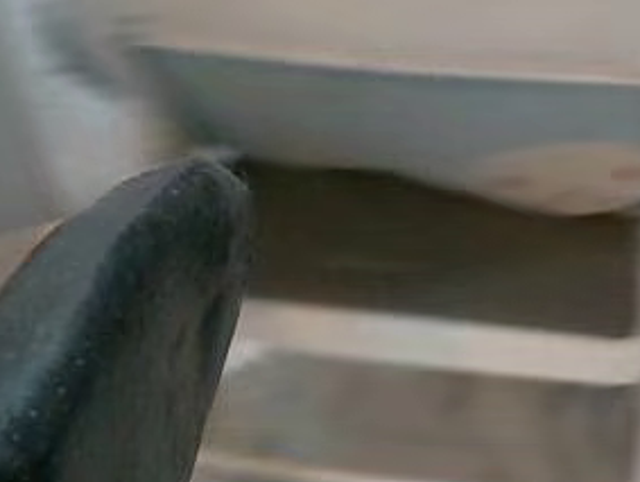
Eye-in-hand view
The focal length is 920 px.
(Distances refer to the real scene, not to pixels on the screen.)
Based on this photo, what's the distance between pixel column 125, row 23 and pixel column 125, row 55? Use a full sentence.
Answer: Pixel column 125, row 23 and pixel column 125, row 55 sit about 4.7 centimetres from each other.
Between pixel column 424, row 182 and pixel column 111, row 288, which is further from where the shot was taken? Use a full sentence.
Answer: Of the two, pixel column 111, row 288 and pixel column 424, row 182, the farther is pixel column 424, row 182.
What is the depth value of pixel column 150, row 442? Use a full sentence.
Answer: The distance between the lens and pixel column 150, row 442 is 7.9 centimetres.
